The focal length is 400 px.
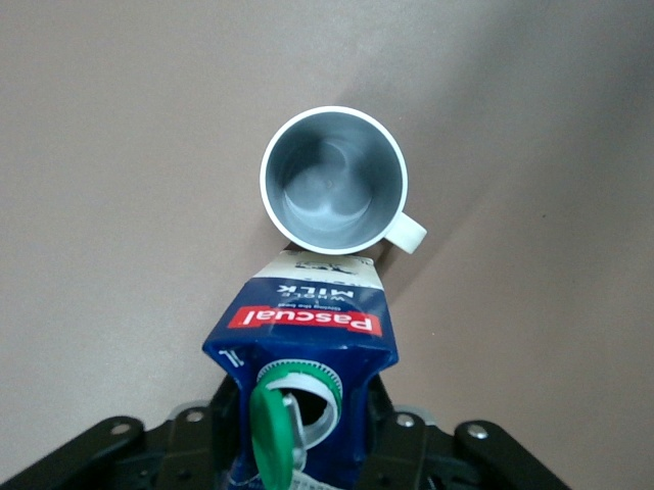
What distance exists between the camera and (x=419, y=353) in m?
0.34

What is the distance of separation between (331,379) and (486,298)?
9.50 inches

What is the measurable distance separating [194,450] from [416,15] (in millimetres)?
322

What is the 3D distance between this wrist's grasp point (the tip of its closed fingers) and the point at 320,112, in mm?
145

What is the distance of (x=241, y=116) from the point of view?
30.7 cm

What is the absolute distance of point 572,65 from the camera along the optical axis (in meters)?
0.31

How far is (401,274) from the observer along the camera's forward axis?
330 millimetres

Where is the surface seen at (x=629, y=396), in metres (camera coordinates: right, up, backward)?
(0.270, -0.133, -0.354)

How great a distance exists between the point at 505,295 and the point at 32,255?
0.39m

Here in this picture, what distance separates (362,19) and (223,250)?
0.21 meters

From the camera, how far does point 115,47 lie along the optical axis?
29.7cm

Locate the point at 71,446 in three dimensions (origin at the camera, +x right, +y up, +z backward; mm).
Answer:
(-66, -50, -100)

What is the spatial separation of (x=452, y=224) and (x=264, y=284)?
200mm

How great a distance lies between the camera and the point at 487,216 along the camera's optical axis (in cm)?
32.5

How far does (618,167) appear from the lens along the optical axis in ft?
1.06

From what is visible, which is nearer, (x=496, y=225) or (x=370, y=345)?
(x=370, y=345)

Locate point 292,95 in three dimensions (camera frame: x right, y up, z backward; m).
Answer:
(-0.029, 0.119, -0.306)

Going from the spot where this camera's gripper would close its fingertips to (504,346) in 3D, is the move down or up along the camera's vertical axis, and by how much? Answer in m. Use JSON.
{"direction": "down", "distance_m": 0.022}

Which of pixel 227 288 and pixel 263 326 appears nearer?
pixel 263 326

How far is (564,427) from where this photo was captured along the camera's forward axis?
357mm

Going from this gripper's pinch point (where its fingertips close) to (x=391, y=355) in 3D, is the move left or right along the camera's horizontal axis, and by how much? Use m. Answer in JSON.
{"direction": "right", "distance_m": 0.032}

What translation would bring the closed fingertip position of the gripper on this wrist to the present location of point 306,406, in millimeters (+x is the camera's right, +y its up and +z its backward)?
(2, 8, 29)

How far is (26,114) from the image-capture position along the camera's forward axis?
0.30 m

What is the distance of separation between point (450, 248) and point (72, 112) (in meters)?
0.32

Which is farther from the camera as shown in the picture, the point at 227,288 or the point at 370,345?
the point at 227,288
